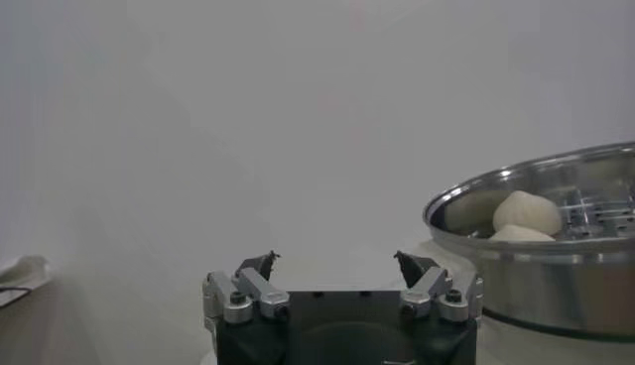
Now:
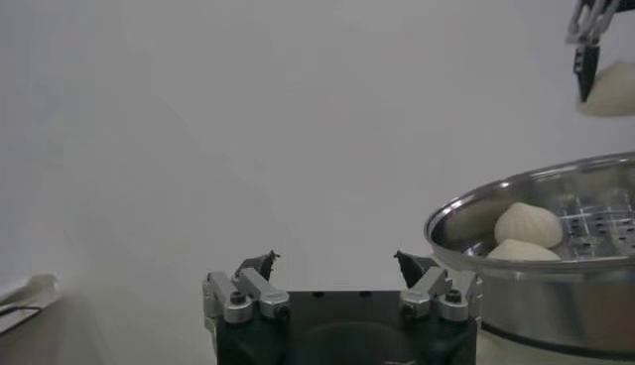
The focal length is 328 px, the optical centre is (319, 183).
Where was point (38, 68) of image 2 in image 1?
[31, 44]
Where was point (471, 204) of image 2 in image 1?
[471, 192]
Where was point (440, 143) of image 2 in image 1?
[439, 133]
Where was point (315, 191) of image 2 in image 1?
[312, 179]
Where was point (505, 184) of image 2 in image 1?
[506, 173]
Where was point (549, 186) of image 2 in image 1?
[550, 176]
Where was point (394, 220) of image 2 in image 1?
[391, 210]
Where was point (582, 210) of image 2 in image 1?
[583, 200]
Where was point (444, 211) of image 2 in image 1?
[443, 198]
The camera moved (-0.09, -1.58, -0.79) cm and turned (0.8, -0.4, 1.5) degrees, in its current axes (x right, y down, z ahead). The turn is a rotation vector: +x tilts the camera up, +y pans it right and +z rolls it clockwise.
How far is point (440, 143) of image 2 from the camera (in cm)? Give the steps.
Same point in image 1: (439, 133)
Lens distortion: small
Corrected for the turn = (439, 133) rotated by (-0.8, 0.4, -1.5) degrees = (440, 134)
Shift in y = 134 - 143 = -9 px, too small to triangulate
Depth: about 68.1 cm
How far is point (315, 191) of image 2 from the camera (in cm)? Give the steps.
Same point in image 1: (312, 179)
Lens distortion: small
Corrected for the turn = (312, 179) rotated by (-0.8, 0.4, -1.5) degrees = (314, 184)
Shift in y = 184 - 191 = -7 px, too small to triangulate
Depth: about 67.0 cm
